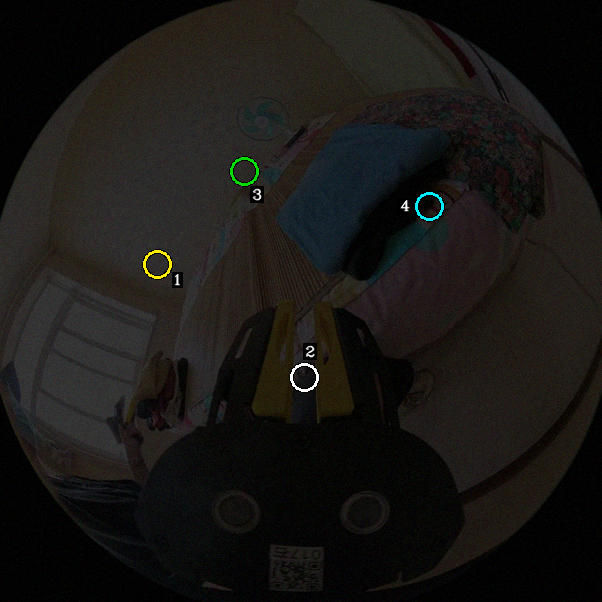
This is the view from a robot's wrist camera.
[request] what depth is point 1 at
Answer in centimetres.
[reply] It's roughly 142.4 cm from the lens.
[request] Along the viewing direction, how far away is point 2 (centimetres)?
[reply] Around 27.6 cm.
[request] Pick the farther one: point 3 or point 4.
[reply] Point 3.
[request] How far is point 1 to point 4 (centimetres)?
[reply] Around 210.9 cm.
